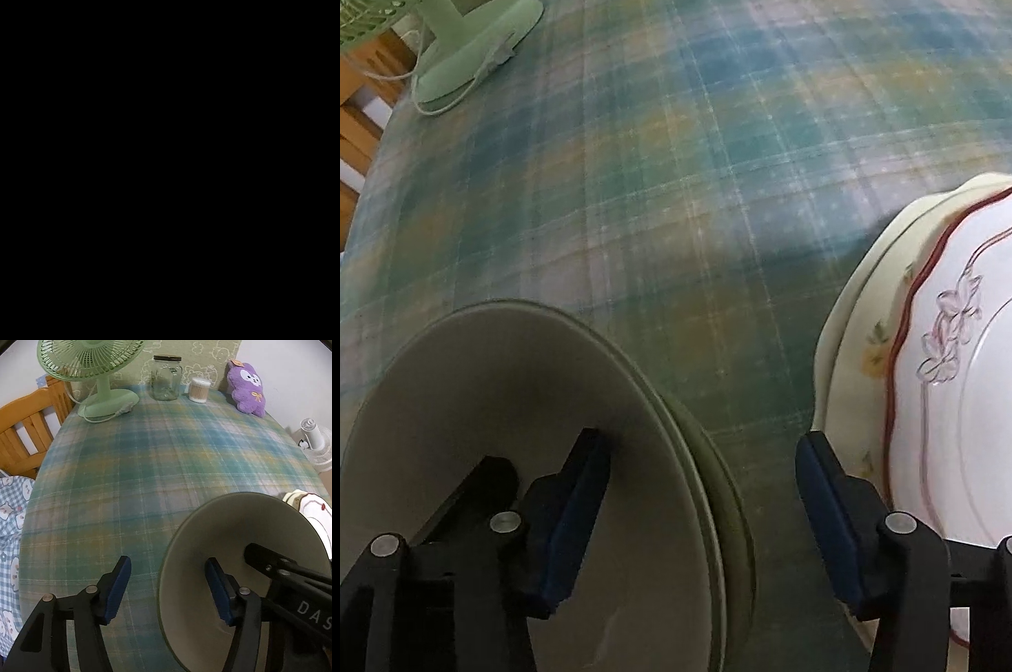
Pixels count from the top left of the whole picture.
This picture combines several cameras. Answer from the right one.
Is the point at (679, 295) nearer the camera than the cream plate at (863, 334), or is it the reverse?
the cream plate at (863, 334)
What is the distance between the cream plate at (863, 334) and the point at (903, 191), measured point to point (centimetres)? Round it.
10 cm
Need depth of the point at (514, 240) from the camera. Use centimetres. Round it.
23 cm
